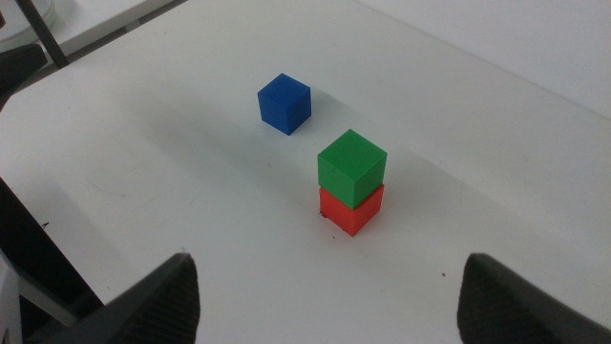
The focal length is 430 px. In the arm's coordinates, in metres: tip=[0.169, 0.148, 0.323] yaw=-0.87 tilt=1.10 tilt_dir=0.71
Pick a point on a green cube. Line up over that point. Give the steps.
Green cube: pixel (353, 159)
Spot straight below the gripper: below the picture
Gap right in the picture ≈ 0.038 m
Gap up in the picture ≈ 0.240 m
Picture right, in the arm's axes = (cos(yaw), sin(yaw)) = (cos(-0.87), sin(-0.87)) = (0.645, -0.764)
Picture up, in the arm's axes = (-sin(yaw), cos(yaw)) = (0.764, 0.645)
Move = gap right · picture right + gap up · picture up = 0.038 · (0.645, -0.764) + 0.240 · (0.764, 0.645) = (0.208, 0.126) m
Goal = tip + move = (0.169, 0.148) + (0.208, 0.126) = (0.377, 0.274) m
Length of the move = √(0.208² + 0.126²) = 0.243 m
Lined up before the move (within 0.02 m)? 0.243 ≥ 0.02, so no
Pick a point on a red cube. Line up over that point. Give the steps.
Red cube: pixel (350, 219)
Spot straight below the gripper: below the picture
Gap right in the picture ≈ 0.039 m
Gap up in the picture ≈ 0.221 m
Picture right, in the arm's axes = (cos(yaw), sin(yaw)) = (cos(-0.87), sin(-0.87)) = (0.645, -0.764)
Picture up, in the arm's axes = (-sin(yaw), cos(yaw)) = (0.764, 0.645)
Move = gap right · picture right + gap up · picture up = 0.039 · (0.645, -0.764) + 0.221 · (0.764, 0.645) = (0.194, 0.113) m
Goal = tip + move = (0.169, 0.148) + (0.194, 0.113) = (0.363, 0.261) m
Length of the move = √(0.194² + 0.113²) = 0.225 m
Lined up before the move (within 0.02 m)? 0.225 ≥ 0.02, so no
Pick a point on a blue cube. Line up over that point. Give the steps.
Blue cube: pixel (284, 103)
Spot straight below the gripper: below the picture
Gap right in the picture ≈ -0.037 m
Gap up in the picture ≈ 0.379 m
Picture right, in the arm's axes = (cos(yaw), sin(yaw)) = (cos(-0.87), sin(-0.87)) = (0.645, -0.764)
Picture up, in the arm's axes = (-sin(yaw), cos(yaw)) = (0.764, 0.645)
Move = gap right · picture right + gap up · picture up = -0.037 · (0.645, -0.764) + 0.379 · (0.764, 0.645) = (0.266, 0.273) m
Goal = tip + move = (0.169, 0.148) + (0.266, 0.273) = (0.435, 0.421) m
Length of the move = √(0.266² + 0.273²) = 0.381 m
Lined up before the move (within 0.02 m)? 0.381 ≥ 0.02, so no
